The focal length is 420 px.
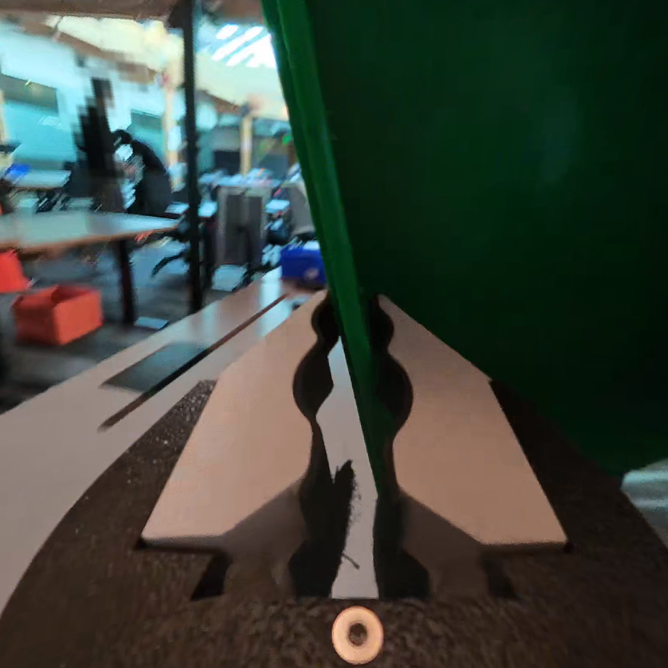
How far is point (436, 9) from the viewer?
0.157m

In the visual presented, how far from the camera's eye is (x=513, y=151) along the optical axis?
174mm

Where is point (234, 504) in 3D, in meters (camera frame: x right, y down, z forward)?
(-0.016, 0.028, 0.069)

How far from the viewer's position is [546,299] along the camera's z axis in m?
0.190

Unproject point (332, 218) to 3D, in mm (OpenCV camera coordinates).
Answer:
(0, -28, 102)

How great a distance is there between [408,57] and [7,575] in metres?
0.539

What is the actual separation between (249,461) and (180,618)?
2.8 cm

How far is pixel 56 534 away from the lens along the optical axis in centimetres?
6.6

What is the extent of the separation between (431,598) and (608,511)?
0.110ft

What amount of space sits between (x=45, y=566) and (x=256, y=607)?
0.033 meters

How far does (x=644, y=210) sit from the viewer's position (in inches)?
7.40

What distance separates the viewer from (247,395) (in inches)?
3.60

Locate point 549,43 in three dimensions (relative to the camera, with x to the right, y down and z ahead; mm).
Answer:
(87, -116, 167)

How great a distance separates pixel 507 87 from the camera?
168mm

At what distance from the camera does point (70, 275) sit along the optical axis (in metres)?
4.416

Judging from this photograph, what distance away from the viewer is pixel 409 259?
17.7 cm
